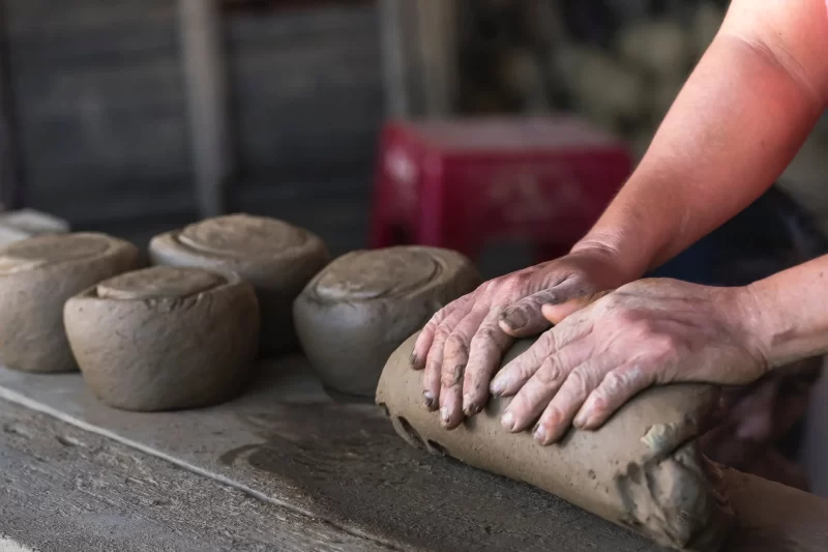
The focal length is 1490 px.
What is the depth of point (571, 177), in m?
2.26
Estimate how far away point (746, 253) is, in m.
1.64
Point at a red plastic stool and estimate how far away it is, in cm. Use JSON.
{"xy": [495, 182], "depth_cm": 223.0}
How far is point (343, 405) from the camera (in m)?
1.28
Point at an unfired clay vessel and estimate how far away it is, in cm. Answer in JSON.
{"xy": [164, 337], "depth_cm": 122.5}
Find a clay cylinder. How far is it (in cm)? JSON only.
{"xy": [591, 464], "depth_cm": 103.6}
